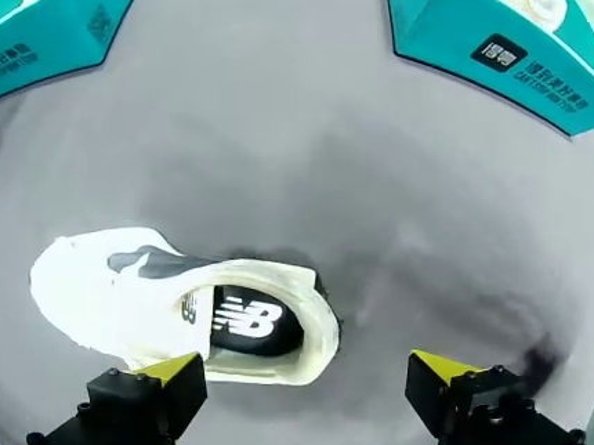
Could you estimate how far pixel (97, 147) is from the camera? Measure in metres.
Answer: 0.260m
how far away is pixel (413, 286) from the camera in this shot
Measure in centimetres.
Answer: 27.3cm
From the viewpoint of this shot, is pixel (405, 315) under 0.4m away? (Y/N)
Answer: Y
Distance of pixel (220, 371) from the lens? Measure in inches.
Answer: 6.9in
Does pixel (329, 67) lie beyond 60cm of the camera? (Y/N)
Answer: N
